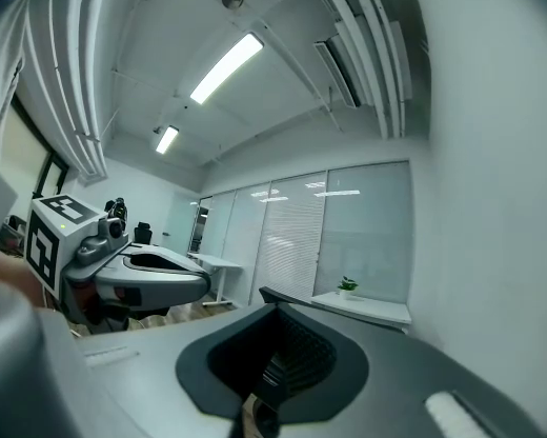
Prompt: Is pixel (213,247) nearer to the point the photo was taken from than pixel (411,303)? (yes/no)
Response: no

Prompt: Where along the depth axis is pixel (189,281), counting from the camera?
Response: 0.12 m

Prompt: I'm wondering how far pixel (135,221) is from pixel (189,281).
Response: 4.77 m

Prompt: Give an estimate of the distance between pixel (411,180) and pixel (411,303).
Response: 1.36 m

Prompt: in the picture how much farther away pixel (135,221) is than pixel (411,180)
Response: 1.92 m

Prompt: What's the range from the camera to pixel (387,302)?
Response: 1.31 m

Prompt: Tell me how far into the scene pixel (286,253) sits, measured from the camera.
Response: 2.31 m

